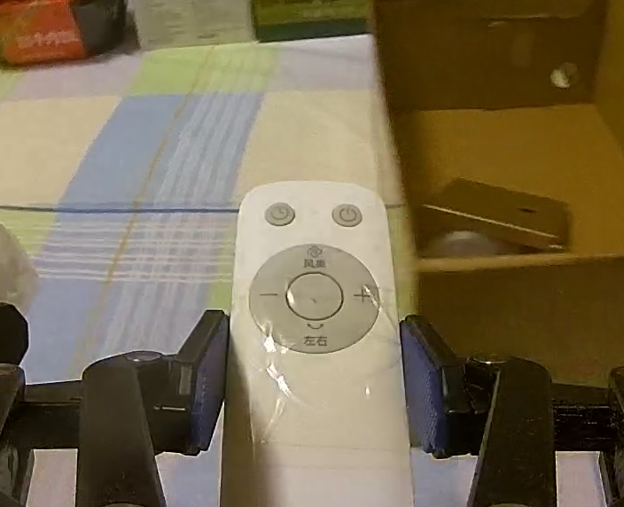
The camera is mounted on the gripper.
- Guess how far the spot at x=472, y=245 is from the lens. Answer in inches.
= 15.8
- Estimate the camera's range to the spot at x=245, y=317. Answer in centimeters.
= 14.1
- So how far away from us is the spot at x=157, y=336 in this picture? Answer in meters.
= 0.402
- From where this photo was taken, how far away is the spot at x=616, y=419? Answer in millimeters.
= 82
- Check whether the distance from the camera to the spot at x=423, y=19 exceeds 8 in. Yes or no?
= Yes.
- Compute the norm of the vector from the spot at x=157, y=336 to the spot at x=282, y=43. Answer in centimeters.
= 40.1
